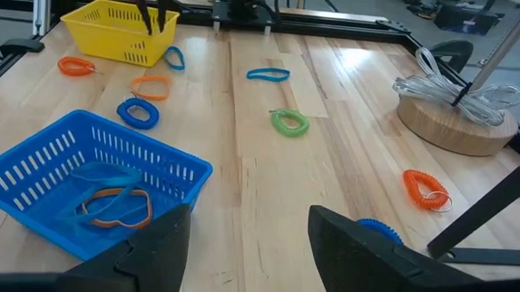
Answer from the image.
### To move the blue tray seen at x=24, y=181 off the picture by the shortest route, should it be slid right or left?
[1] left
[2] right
[1]

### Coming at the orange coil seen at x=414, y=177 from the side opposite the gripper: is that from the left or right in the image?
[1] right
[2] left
[1]

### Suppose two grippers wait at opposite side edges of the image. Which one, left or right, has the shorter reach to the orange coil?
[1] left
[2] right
[2]

